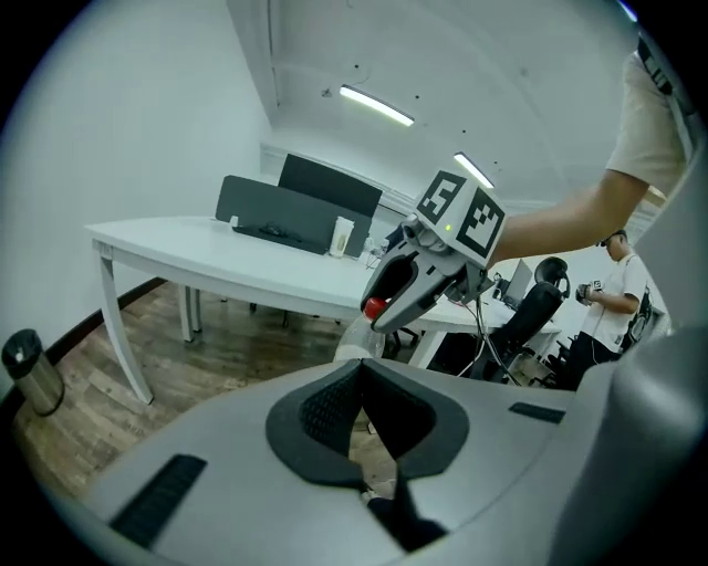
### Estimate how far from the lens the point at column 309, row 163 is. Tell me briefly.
I'd estimate 82.6 cm.

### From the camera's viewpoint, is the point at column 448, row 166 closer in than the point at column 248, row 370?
No.

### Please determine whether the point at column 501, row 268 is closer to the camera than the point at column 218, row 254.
No.

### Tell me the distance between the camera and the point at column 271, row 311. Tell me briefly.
Looks like 149.2 cm.

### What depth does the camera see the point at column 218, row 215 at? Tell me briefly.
It's 69.2 cm away.

